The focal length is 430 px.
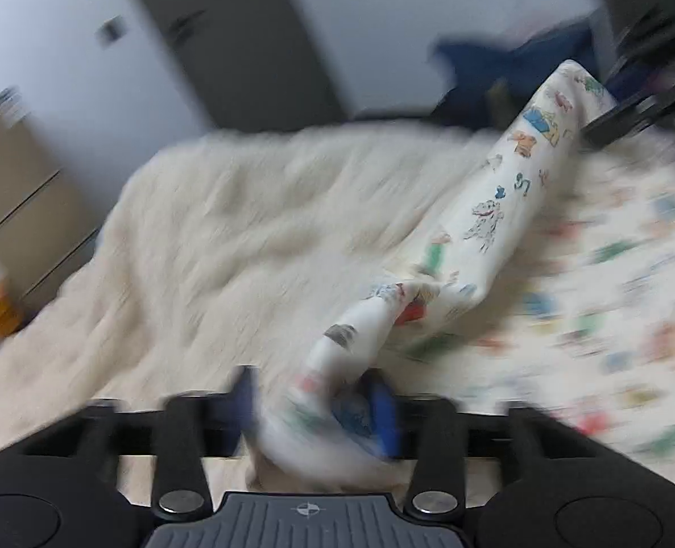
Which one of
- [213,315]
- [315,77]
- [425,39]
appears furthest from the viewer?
[315,77]

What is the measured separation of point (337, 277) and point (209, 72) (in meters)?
1.917

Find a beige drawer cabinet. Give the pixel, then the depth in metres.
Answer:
[10,198], 1.074 metres

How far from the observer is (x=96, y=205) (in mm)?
1643

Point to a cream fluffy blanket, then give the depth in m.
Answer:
(237, 226), 0.443 m

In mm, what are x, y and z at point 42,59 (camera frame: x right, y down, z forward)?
(-1226, -918, 1335)

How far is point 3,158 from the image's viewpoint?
1.031m

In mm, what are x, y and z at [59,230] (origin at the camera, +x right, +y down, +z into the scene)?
(-921, -149, 1217)

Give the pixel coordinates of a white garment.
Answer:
(488, 215)

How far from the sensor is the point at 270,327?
347 millimetres

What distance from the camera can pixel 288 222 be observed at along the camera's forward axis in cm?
43.8

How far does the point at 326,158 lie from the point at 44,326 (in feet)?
2.339

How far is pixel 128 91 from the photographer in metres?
1.639

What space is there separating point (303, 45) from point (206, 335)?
89.48 inches

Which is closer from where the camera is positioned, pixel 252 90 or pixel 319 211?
pixel 319 211

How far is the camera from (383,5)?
1796 mm

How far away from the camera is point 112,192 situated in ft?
5.526

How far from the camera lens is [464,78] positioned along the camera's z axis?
123.4cm

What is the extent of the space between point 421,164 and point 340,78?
2.164m
